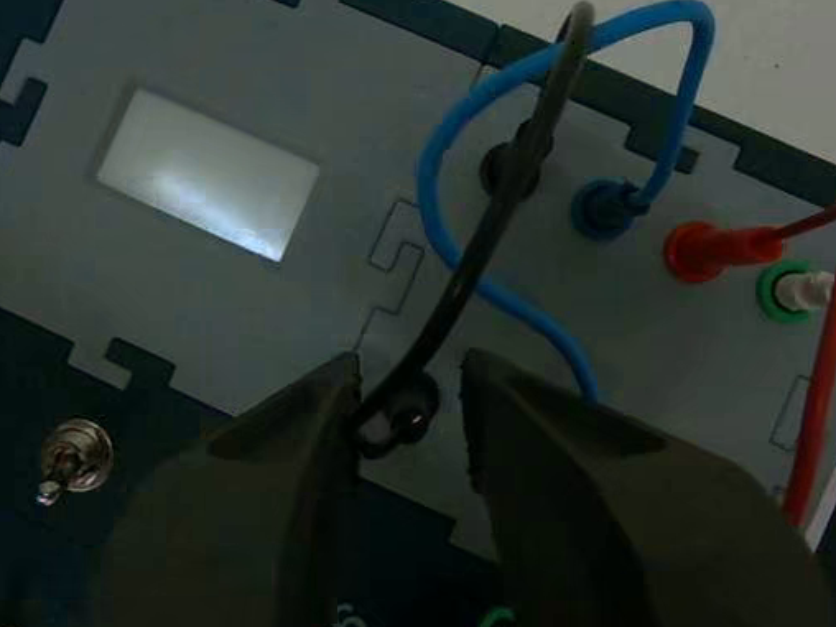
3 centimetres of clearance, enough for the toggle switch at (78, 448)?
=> yes
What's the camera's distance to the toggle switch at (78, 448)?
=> ~6.4 inches
